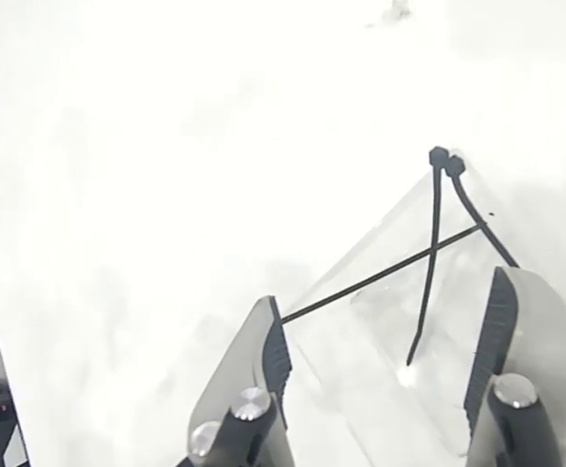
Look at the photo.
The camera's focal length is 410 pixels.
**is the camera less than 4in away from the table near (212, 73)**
no

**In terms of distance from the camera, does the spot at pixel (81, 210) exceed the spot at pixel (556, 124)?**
yes

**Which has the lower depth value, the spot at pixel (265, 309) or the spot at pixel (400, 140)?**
the spot at pixel (265, 309)

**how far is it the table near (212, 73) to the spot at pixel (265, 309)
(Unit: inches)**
around 6.6in

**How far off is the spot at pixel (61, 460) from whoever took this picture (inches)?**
around 16.7in

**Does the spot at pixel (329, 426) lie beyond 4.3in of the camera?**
yes

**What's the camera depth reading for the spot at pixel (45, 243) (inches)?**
around 15.9in

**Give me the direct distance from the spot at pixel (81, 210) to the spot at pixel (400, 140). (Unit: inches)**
around 10.7in

